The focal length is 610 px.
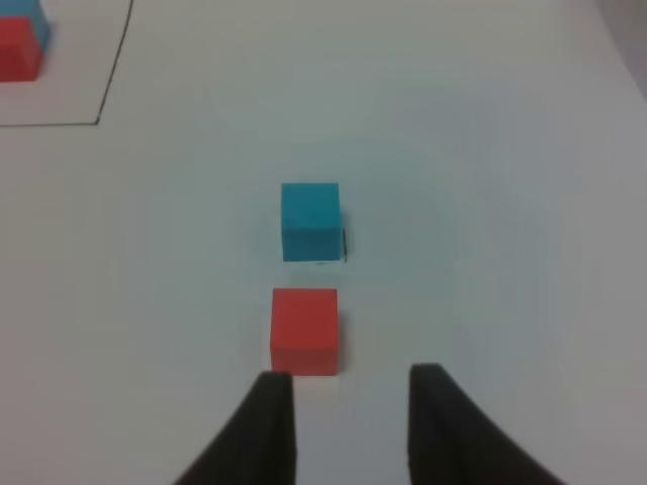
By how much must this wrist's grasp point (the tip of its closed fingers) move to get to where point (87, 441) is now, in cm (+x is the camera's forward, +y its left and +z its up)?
(23.1, 13.7, -8.2)

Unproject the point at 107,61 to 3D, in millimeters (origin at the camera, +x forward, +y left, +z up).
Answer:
(567, 199, 166)

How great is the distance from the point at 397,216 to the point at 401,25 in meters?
0.257

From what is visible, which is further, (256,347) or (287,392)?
(256,347)

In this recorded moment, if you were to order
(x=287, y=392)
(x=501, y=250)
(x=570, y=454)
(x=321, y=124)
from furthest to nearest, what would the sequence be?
(x=321, y=124)
(x=501, y=250)
(x=570, y=454)
(x=287, y=392)

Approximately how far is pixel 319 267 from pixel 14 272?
0.677 ft

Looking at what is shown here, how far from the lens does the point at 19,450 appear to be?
1.134 feet

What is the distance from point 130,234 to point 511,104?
34.7cm

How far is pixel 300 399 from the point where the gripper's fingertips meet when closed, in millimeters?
261

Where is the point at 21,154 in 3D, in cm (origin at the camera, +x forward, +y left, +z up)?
(48.8, 23.8, 7.0)

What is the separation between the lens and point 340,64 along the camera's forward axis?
58.2 cm

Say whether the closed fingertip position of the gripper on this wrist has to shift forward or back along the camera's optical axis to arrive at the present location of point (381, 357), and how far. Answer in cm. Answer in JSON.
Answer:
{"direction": "forward", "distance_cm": 27.3}

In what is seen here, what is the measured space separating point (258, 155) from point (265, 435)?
16.74 inches

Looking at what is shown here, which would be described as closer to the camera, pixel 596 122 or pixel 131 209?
pixel 131 209

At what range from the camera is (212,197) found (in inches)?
18.52

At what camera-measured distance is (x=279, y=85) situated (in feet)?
1.832

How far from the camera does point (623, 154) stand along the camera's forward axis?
52.2cm

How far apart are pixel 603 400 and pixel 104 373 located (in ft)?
1.000

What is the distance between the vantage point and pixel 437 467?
0.094m

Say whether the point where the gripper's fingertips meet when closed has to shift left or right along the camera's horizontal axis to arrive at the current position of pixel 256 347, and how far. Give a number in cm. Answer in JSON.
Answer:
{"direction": "left", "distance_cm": 4.7}

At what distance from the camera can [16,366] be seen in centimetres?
37.7

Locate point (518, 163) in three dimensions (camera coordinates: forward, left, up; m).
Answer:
(0.510, -0.158, 0.066)

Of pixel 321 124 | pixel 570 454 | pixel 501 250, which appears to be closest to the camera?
pixel 570 454

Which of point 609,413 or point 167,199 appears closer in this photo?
point 609,413

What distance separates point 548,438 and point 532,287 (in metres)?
0.108

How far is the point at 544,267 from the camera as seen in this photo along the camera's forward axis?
0.444 meters

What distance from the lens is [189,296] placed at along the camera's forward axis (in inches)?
16.30
